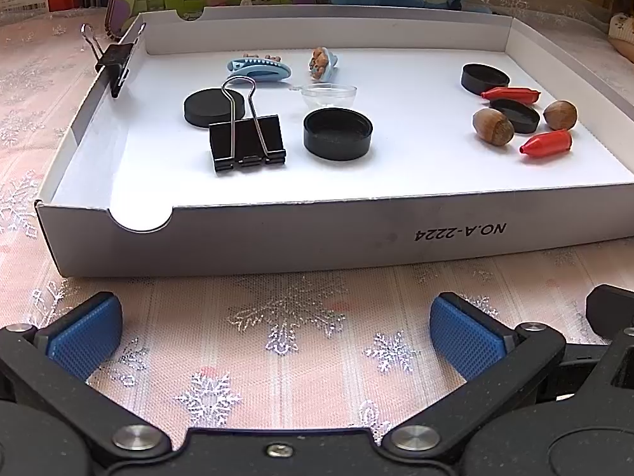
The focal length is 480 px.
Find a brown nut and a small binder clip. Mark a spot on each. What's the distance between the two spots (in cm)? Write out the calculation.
Brown nut: at (492, 124), depth ≈ 23.2 cm
Small binder clip: at (251, 141), depth ≈ 21.5 cm
Offset across the image ≈ 12.5 cm
Depth offset = 23.2 - 21.5 = 1.7 cm
Distance = sqrt(offset across the image^2 + depth offset^2) = sqrt(12.5^2 + 1.7^2) = 12.6 cm
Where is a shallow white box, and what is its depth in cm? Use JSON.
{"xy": [131, 199], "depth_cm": 19.3}
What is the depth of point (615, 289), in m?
0.13
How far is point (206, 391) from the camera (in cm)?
13.0
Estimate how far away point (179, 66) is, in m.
0.31
